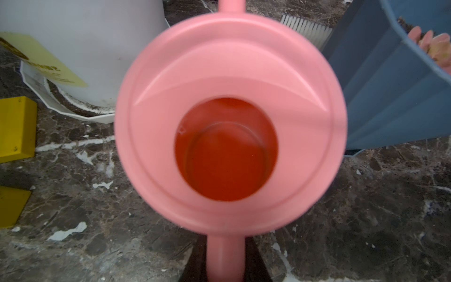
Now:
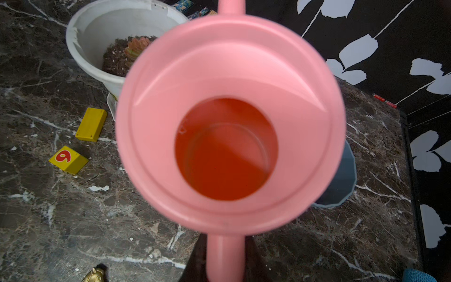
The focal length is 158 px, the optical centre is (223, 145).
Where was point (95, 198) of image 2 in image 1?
[67, 252]
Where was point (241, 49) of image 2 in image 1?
moved
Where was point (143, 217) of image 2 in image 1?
[163, 250]
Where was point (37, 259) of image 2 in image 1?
out of view
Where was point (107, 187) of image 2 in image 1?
[83, 224]
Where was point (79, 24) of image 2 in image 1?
out of view
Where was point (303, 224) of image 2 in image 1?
[392, 166]
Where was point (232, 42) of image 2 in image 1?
moved
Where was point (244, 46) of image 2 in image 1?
moved
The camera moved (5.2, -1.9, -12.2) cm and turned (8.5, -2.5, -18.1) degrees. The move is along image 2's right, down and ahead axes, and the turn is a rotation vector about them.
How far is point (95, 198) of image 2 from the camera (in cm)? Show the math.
Same point in image 1: (67, 252)
Lens distortion: small, but non-square pixels can throw off triangulation
Estimated depth ~ 25.7 cm
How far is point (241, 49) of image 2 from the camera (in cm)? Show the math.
Same point in image 1: it moved, so can't triangulate
Estimated depth ~ 6.3 cm
